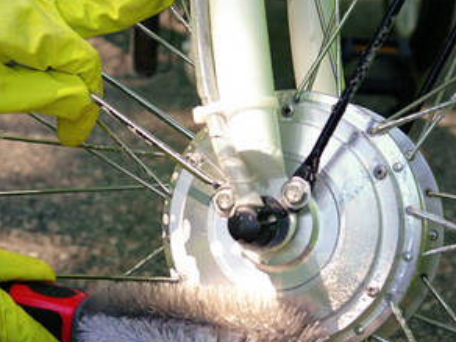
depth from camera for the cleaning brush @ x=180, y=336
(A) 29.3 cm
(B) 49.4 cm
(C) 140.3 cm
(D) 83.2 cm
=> D
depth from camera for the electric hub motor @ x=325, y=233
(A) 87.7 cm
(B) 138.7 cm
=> A
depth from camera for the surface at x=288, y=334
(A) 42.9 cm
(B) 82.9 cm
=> B
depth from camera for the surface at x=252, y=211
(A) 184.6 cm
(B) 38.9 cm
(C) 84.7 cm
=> C
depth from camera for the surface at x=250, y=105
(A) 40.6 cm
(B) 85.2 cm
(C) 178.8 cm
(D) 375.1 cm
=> B
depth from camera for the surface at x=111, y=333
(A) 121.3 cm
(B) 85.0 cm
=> B
